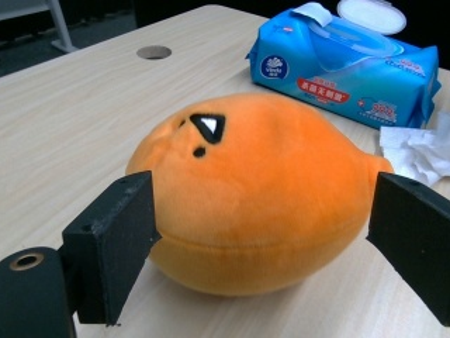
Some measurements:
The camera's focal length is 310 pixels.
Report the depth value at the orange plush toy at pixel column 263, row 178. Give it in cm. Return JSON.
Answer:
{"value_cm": 13.2}
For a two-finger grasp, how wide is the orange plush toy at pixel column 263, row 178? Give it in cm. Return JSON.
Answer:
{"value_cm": 11.4}
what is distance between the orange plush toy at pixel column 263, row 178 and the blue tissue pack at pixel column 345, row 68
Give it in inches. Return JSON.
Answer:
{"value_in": 9.3}
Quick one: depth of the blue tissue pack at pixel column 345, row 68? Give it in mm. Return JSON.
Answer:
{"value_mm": 315}
